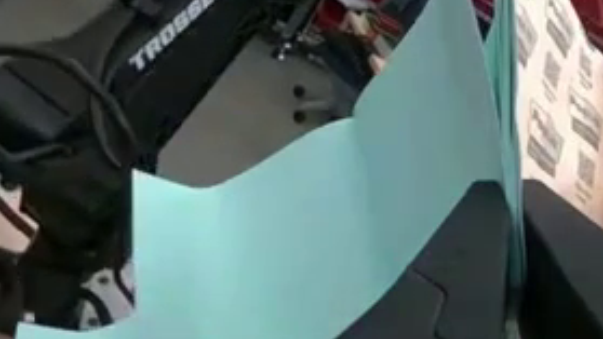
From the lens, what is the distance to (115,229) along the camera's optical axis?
0.580 m

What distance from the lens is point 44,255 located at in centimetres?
59.3

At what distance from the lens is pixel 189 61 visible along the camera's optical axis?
0.495 meters

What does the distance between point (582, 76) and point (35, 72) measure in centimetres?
38.8

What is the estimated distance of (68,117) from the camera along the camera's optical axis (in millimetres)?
447

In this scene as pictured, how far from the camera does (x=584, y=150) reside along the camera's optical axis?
0.118 meters

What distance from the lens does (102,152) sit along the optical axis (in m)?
0.472

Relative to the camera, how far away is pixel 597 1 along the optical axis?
14.864 ft

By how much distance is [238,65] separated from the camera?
390.3 centimetres

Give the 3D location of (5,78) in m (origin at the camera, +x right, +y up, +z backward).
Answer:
(-0.166, 0.054, -0.436)

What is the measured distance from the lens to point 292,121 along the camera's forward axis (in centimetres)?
364.5

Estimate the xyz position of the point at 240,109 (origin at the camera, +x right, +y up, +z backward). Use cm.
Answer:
(-27.6, 30.1, -349.2)

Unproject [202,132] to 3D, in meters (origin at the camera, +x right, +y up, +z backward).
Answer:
(-0.407, 0.167, -3.127)

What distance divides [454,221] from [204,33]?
425 millimetres
